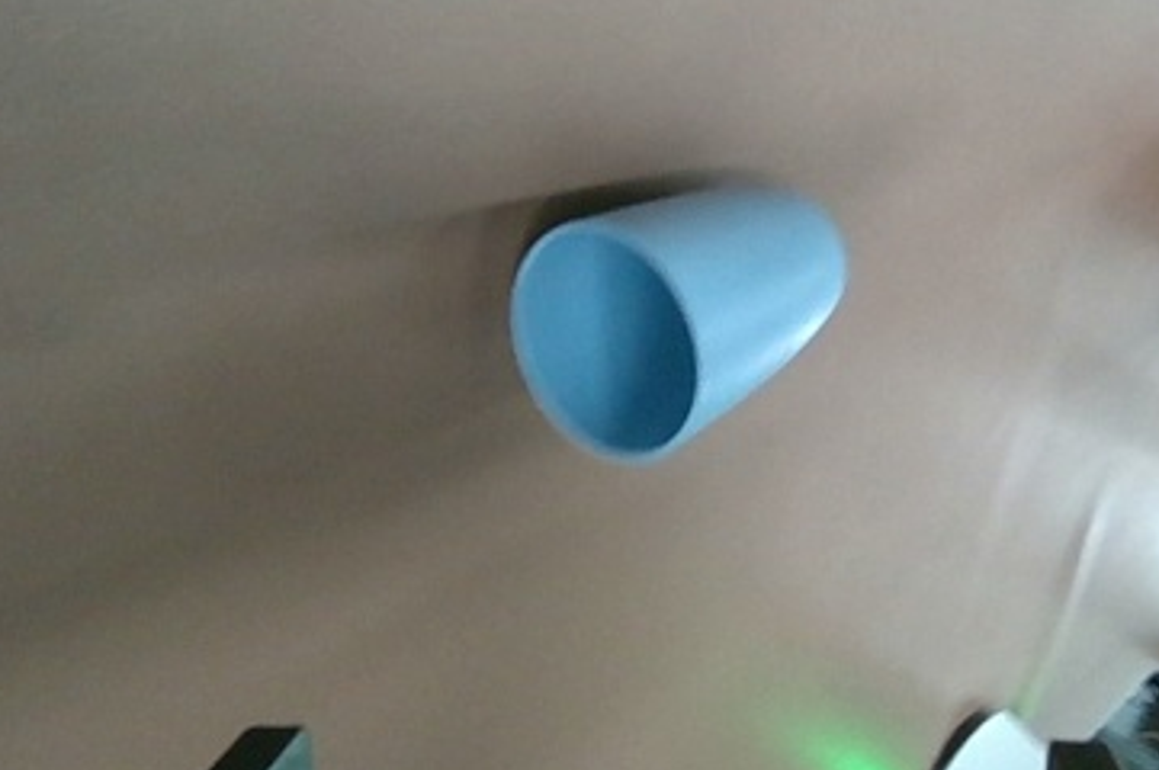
camera range to the light-blue cup: 38.6 centimeters
the light-blue cup length estimate: 11.7 centimeters
the light-blue cup measured width: 7.3 centimeters
